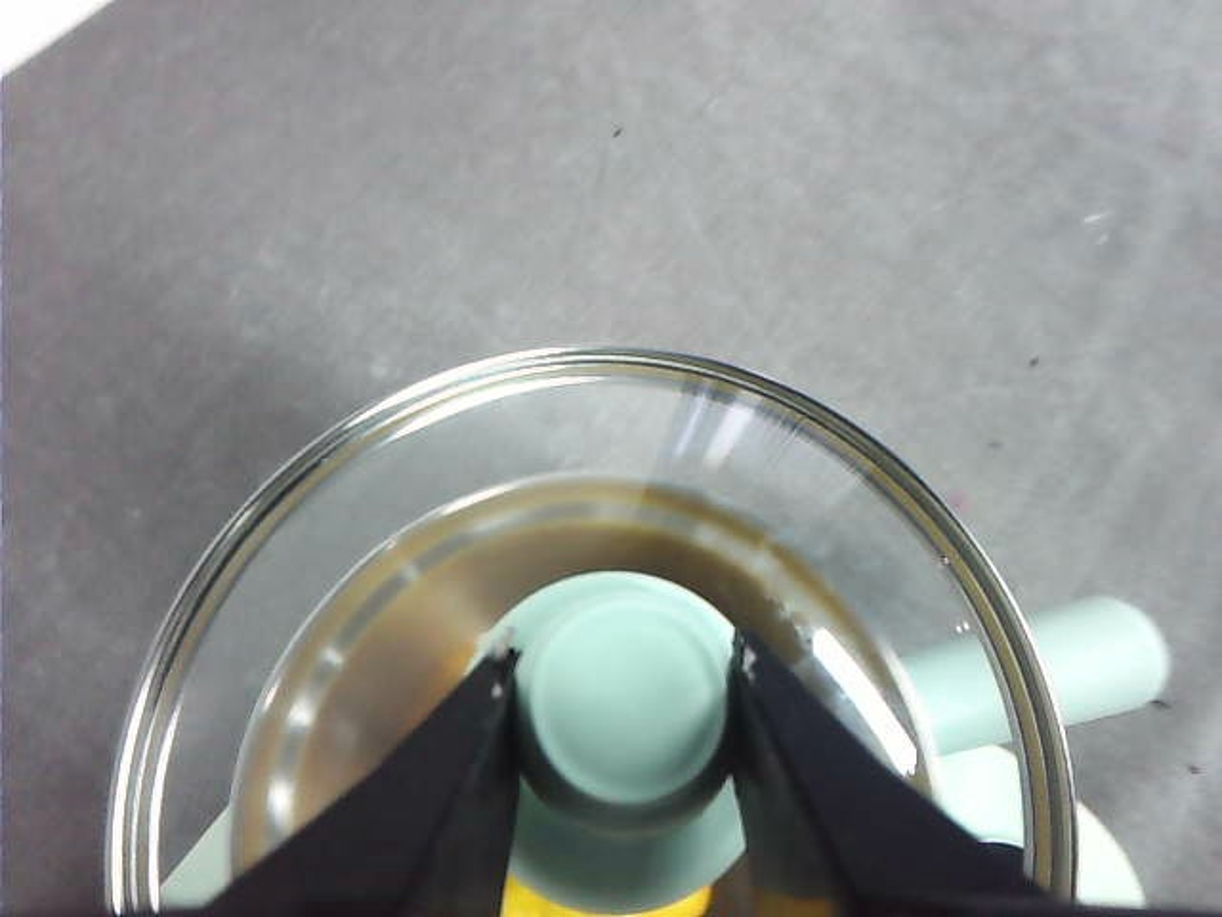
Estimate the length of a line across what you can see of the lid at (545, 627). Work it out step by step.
Physical size ≈ 15.5 cm
Edges: (161, 630), (1022, 624)
Size in pixels = √((1022 − 161)² + (630 − 624)²) = 861 px
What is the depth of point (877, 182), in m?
0.456
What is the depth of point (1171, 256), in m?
0.445
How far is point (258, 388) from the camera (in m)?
0.386
